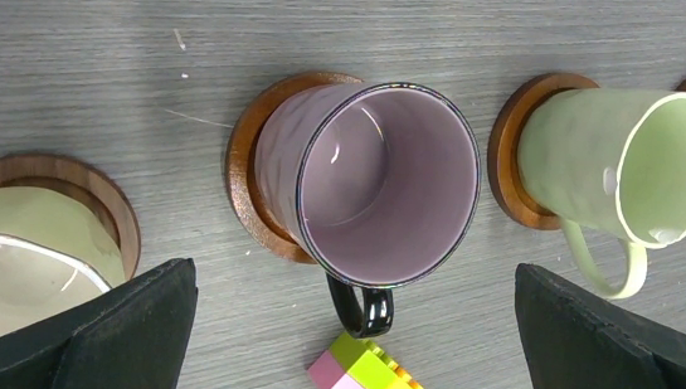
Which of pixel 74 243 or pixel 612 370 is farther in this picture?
pixel 74 243

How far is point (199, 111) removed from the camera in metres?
0.29

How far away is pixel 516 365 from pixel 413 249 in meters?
0.21

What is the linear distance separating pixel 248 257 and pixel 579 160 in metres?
0.20

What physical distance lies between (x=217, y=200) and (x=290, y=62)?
85 millimetres

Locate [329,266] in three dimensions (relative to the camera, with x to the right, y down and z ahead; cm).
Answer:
(-0.5, 3.0, 22.6)

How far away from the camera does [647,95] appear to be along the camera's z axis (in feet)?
0.94

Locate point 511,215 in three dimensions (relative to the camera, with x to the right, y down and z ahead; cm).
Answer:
(11.7, 1.5, 37.3)

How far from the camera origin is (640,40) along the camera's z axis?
0.39 metres

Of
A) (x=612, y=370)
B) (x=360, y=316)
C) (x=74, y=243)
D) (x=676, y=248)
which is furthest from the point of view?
(x=676, y=248)

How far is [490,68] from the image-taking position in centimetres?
34.9

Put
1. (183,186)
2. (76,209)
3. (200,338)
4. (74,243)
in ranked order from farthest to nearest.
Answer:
(200,338) → (183,186) → (76,209) → (74,243)

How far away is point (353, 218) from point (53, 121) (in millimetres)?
160

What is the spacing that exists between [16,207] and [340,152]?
0.546ft

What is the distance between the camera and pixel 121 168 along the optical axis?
278 mm

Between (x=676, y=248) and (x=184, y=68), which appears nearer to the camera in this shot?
(x=184, y=68)

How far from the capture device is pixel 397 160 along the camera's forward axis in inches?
11.97

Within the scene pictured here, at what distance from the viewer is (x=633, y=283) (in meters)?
0.32

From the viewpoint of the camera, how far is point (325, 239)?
11.23 inches

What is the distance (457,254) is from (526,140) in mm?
89

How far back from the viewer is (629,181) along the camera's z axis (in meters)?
0.35

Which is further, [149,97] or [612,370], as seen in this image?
[149,97]

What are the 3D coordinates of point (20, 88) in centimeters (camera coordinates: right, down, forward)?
(-14.8, -4.9, 25.4)
